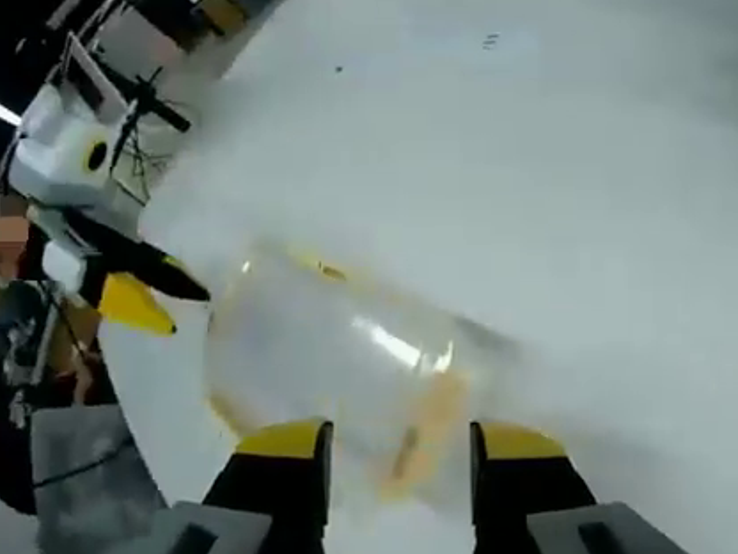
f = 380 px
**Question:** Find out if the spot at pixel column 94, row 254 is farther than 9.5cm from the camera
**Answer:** Yes

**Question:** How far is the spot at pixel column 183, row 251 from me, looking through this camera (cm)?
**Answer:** 50.7cm

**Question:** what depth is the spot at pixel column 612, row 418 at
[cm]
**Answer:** 15.7cm

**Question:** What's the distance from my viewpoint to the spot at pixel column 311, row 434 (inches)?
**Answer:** 3.9in

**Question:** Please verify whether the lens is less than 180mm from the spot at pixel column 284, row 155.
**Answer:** No

